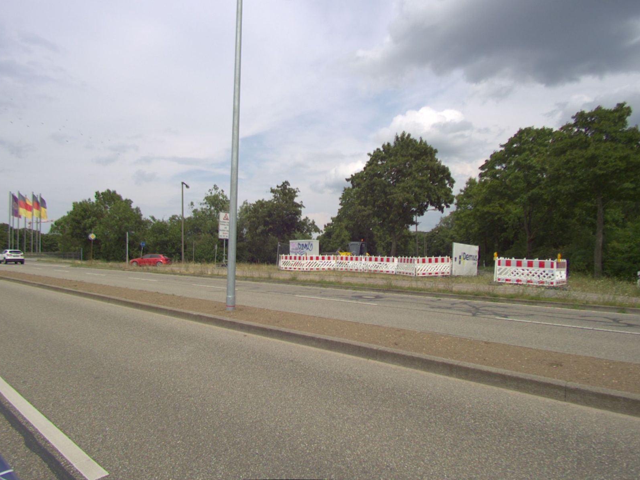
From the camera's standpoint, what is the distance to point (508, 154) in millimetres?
41509

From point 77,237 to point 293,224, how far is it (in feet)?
102

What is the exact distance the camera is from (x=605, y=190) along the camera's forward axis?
29.9 m

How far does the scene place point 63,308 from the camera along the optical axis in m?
9.77

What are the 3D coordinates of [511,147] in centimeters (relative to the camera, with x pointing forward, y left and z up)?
(4168, -1911, 907)

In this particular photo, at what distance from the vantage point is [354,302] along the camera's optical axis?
11.6 m

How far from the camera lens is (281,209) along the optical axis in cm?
4501

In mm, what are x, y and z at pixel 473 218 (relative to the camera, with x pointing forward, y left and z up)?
(54028, -19986, 2744)

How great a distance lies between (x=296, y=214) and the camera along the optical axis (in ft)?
154

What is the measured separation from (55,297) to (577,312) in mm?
14621

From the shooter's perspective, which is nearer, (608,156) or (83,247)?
(608,156)

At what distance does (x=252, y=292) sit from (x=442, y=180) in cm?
3223

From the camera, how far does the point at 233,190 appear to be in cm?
819

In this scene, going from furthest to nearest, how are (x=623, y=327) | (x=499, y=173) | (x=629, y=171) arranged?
(x=499, y=173)
(x=629, y=171)
(x=623, y=327)

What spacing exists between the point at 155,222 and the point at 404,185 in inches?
1228

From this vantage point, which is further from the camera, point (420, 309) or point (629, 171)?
point (629, 171)

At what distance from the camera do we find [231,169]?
8105 mm

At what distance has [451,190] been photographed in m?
42.5

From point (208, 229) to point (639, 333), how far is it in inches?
1933

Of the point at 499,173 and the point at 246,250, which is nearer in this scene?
the point at 499,173

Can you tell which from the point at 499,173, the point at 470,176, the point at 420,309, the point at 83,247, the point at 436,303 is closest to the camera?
the point at 420,309

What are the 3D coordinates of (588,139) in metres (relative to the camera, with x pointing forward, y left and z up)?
(28.91, -18.32, 6.69)

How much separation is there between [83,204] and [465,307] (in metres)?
59.3
